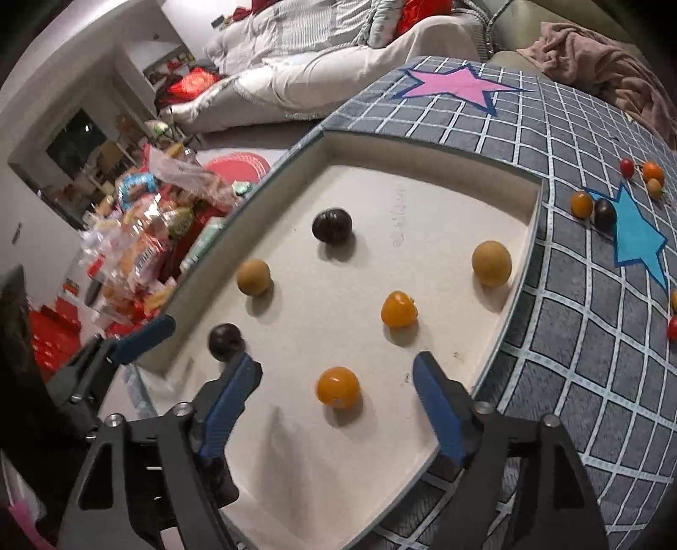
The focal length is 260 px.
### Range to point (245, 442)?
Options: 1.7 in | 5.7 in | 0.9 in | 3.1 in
5.7 in

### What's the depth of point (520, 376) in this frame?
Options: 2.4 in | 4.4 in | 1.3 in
4.4 in

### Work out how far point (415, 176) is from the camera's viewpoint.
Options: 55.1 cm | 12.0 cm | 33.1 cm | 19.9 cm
19.9 cm

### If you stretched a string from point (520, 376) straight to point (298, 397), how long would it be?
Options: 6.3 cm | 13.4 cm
13.4 cm

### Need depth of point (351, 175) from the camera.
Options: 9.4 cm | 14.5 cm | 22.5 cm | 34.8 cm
22.5 cm

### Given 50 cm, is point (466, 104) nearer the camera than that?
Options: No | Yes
Yes

